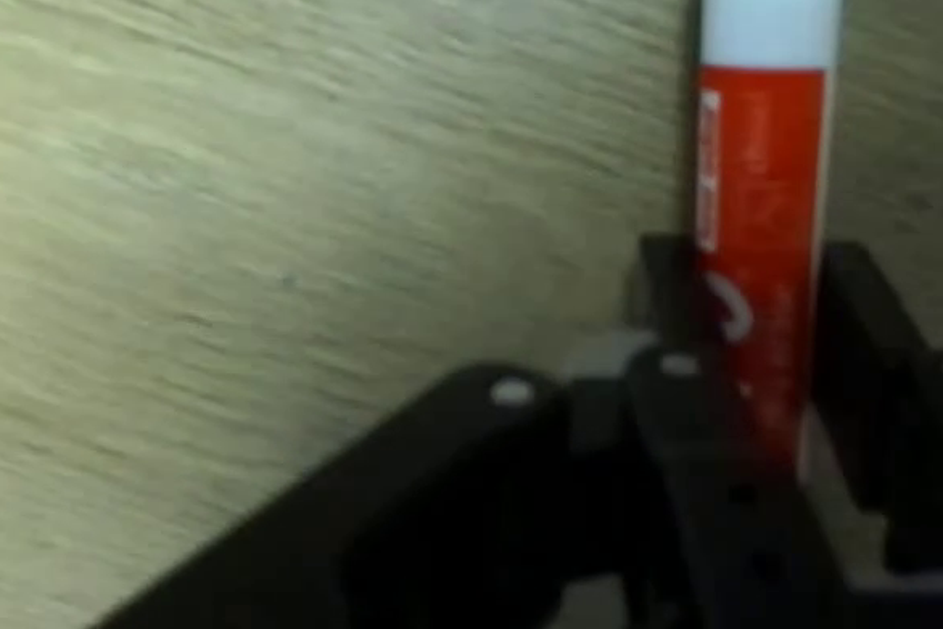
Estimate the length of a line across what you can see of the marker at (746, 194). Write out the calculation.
True size ≈ 1.6 cm
Edges: (697, 190), (822, 201)
Apparent size = √((822 - 697)² + (201 - 190)²) = 125 px
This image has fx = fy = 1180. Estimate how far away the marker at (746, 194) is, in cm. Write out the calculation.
Distance from the camera = focal length × true size / apparent size = 1180 × 1.6 / 125 = 15.1 cm
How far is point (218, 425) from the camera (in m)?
0.188
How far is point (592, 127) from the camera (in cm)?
17.6
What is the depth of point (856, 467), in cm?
14.5
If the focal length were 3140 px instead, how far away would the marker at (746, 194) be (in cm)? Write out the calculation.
Distance from the camera = focal length × true size / apparent size = 3140 × 1.6 / 125 = 40.2 cm
